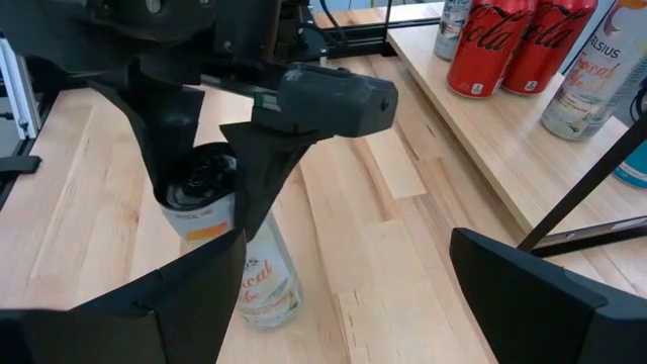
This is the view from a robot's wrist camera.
Input: From the camera's view, is it untrue that the blue can located at x=630, y=172 is not to the right of the red can located at x=499, y=18?
Output: Yes.
Input: Counting sideways only, which of the blue can located at x=630, y=172 or the red can located at x=499, y=18 sits farther from the right side of the frame?
Output: The red can.
Input: If the shelf board located at x=533, y=165 must end up exactly halfway across the photo, which way does it travel, left or right?
Output: Left.
Input: Which thirds line would the shelf board located at x=533, y=165 have to cross the centre of the frame to reach: right or left?
Output: Left.
